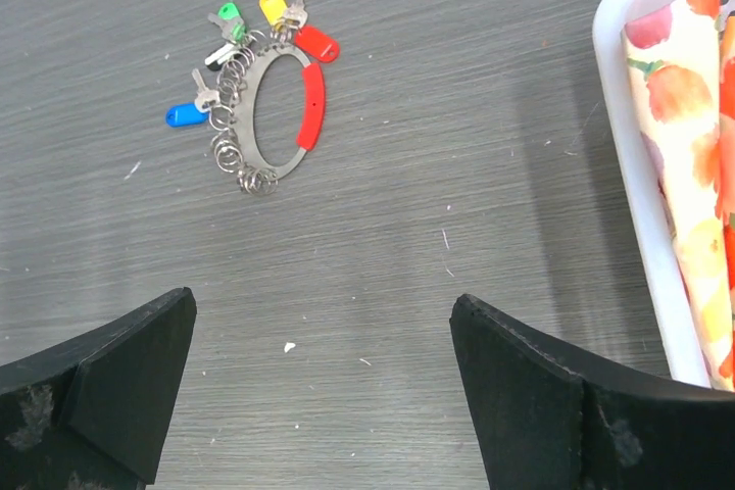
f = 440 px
What is the fingertip distance to the white basket located at (x=651, y=237)? Measure in mm. Reply in plain English.
approx 173 millimeters
